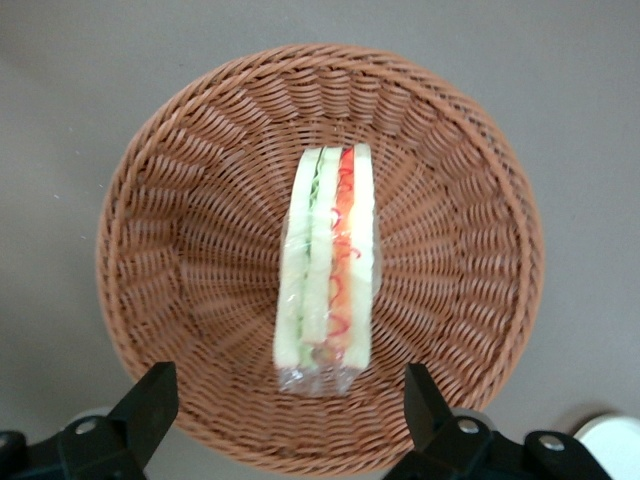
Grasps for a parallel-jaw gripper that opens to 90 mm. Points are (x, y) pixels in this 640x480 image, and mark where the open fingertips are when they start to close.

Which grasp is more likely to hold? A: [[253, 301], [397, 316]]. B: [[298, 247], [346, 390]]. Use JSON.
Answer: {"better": "A", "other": "slips"}

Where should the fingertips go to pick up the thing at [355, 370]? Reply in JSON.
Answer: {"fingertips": [[252, 305], [401, 301]]}

